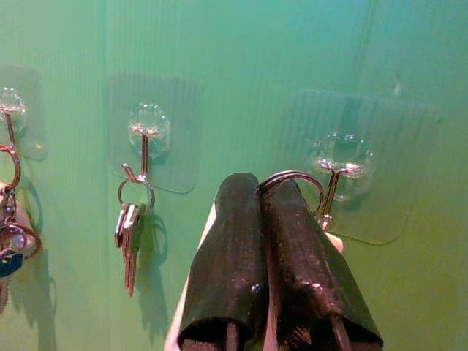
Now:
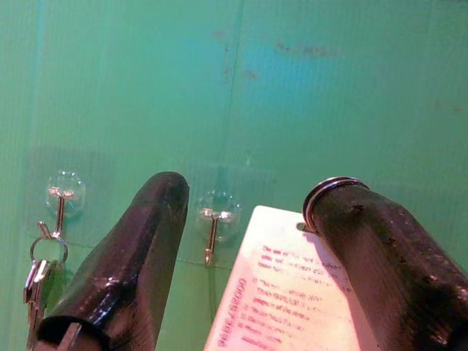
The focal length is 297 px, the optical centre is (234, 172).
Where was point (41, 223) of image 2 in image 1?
[125, 165]
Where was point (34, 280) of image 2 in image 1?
[124, 226]
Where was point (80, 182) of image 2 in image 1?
[163, 117]
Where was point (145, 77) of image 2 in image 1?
out of view
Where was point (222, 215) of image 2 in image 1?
[347, 167]
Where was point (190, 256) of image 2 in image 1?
hidden
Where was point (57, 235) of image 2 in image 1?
[143, 178]
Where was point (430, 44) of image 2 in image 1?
out of view
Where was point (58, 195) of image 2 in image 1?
[141, 132]
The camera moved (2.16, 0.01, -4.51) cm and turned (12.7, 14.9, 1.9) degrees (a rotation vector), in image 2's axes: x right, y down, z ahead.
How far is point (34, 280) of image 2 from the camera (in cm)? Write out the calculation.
Same point in image 1: (124, 226)
Lens distortion: small
With the camera's turn undone = (124, 226) rotated by (-12.7, -14.9, -1.9) degrees = (14, 319)
Parallax in y = 319 - 280 = 39 px
Pixels from centre = 319 - 172 = 147 px
Depth = (focal length * move down - pixels from centre * move ahead) / parallax = (297 * 0.01 - 147 * (-4.51)) / 39 = (2.97 - (-662.97)) / 39 = 665.94 / 39 = 17.1 cm
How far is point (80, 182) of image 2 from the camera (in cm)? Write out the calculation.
Same point in image 1: (163, 117)
Lens distortion: small
With the camera's turn undone = (163, 117) rotated by (-12.7, -14.9, -1.9) degrees = (75, 186)
Parallax in x = 75 - 80 = -5 px, too small to triangulate
Depth ≈ 18.6 cm
